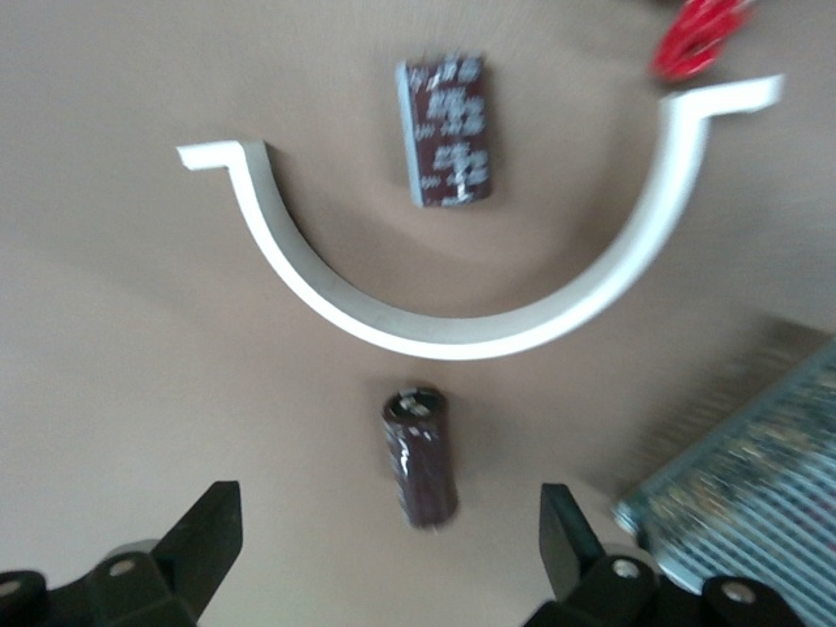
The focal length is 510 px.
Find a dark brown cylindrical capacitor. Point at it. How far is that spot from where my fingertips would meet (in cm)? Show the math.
Where the fingertips would meet: pixel (390, 510), depth ~ 16.4 cm
Dark brown cylindrical capacitor: pixel (416, 410), depth ~ 22.7 cm
Ahead = object depth - fingertip depth = 22.7 - 16.4 = 6.3 cm
Right of the fingertips ~ 0.8 cm
Down from the fingertips ~ -2.1 cm
Distance = sqrt(ahead**2 + right**2 + down**2) = sqrt(6.3**2 + 0.8**2 + (-2.1)**2) = 6.7 cm
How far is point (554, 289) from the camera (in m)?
0.207
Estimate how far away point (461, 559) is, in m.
0.281
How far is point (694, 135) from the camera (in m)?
0.154
